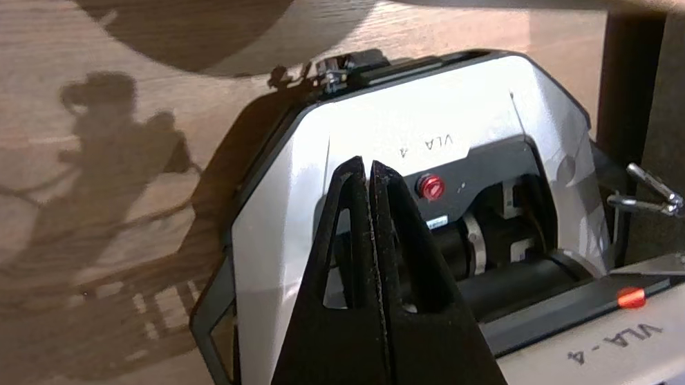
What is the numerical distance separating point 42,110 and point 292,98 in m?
0.376

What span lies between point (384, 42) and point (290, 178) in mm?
414

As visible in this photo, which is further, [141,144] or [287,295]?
[141,144]

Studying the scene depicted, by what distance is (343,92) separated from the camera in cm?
46.8

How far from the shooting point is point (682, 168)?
26.33 inches

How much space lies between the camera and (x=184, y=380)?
2.828 ft

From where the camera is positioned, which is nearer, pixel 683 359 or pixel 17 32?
pixel 683 359

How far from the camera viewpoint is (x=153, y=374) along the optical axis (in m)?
0.844

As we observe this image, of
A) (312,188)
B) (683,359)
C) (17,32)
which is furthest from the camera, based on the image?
(17,32)

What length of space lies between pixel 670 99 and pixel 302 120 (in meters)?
0.578

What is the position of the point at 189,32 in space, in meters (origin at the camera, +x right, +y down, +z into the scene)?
(-0.235, -0.244, 0.672)

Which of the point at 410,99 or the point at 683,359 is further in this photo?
the point at 410,99

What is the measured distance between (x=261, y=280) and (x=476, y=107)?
0.309 meters

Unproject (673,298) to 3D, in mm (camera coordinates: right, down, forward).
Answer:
(224, 72, 308)

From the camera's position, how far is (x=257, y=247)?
1.585 feet

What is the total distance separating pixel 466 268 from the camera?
0.616 m

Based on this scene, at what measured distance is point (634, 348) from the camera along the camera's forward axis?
276 millimetres

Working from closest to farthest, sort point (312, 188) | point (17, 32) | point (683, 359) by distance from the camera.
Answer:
point (683, 359), point (312, 188), point (17, 32)

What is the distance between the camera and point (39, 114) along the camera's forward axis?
649mm

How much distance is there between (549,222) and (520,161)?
99 millimetres

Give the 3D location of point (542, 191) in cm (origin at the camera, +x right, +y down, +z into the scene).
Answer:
(24.6, -0.2, 56.1)

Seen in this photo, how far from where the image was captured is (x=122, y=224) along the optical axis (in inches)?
28.96

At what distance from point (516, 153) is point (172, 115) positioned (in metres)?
0.511
